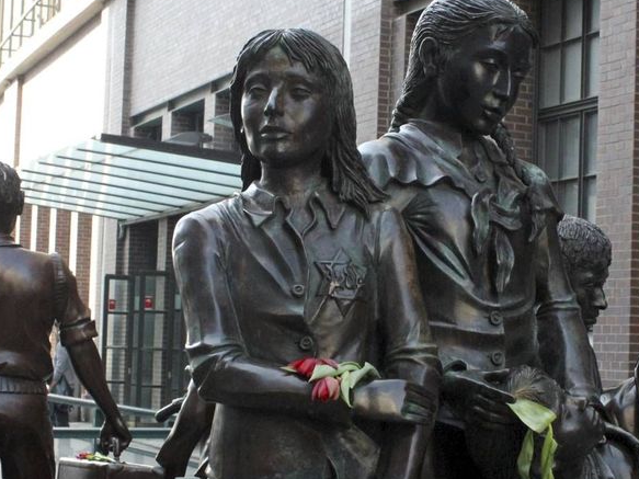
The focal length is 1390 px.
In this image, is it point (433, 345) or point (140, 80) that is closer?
point (433, 345)

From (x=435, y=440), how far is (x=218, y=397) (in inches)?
25.5

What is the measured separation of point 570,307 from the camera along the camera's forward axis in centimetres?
384

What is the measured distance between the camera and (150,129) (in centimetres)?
2680

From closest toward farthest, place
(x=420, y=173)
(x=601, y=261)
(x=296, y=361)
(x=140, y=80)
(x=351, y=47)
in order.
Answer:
(x=296, y=361)
(x=420, y=173)
(x=601, y=261)
(x=351, y=47)
(x=140, y=80)

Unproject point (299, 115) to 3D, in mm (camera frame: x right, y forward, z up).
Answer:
(-46, 3266, 290)

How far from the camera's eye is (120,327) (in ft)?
87.3

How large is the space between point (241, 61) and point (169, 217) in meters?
22.3

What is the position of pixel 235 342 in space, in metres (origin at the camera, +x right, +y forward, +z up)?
(-0.19, 3.14, -0.23)

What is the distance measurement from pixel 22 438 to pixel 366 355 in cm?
351

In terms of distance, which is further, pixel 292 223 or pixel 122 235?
pixel 122 235

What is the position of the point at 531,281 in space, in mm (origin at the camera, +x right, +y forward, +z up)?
(572, 3736, -112)

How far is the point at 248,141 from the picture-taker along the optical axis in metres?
3.37

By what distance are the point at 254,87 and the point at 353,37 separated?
1453cm

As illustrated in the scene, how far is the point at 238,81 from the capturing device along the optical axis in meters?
3.39

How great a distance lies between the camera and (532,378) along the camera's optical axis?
3.24 metres

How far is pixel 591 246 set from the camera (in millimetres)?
4563

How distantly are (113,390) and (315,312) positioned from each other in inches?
944

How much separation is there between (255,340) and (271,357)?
0.05 metres

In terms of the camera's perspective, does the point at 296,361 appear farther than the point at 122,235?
No

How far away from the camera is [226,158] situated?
17.5 metres

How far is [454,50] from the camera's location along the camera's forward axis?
3671 millimetres

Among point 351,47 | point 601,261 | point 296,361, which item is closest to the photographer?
point 296,361
